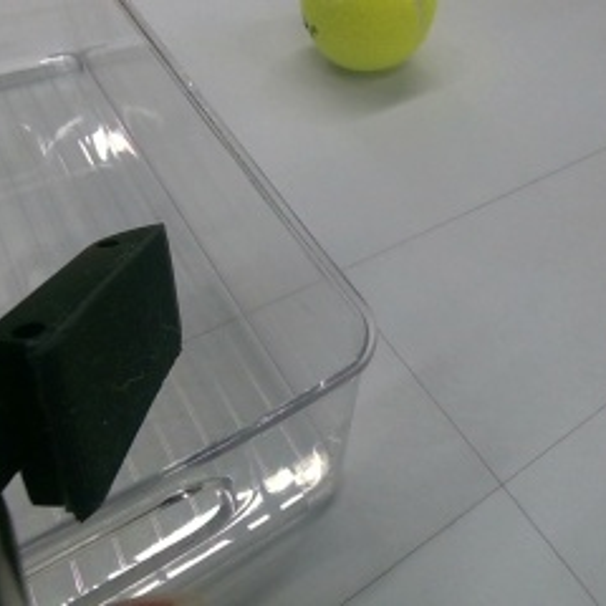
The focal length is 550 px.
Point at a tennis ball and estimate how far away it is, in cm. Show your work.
Pixel: (367, 31)
Edge pixels: (311, 35), (425, 35)
Size in pixels = 425 - 311 = 114 px
Actual size ≈ 5.4 cm
Depth = focal length × actual size / size in pixels = 550 × 5.4 / 114 = 26.1 cm
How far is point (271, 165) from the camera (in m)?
0.233
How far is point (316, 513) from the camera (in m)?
0.150
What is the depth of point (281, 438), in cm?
15.9
